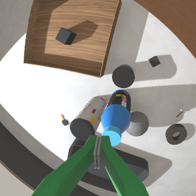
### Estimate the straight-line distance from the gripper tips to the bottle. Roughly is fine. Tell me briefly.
87 mm away.

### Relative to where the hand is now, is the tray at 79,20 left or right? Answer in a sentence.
That's left.

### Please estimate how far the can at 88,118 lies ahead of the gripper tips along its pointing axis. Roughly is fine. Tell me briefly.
109 mm in the pointing direction.

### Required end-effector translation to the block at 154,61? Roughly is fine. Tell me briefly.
112 mm right, 100 mm up and 172 mm forward, gripper frame.

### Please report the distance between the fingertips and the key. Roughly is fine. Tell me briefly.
310 mm from the fingertips.

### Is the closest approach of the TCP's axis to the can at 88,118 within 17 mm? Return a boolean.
False

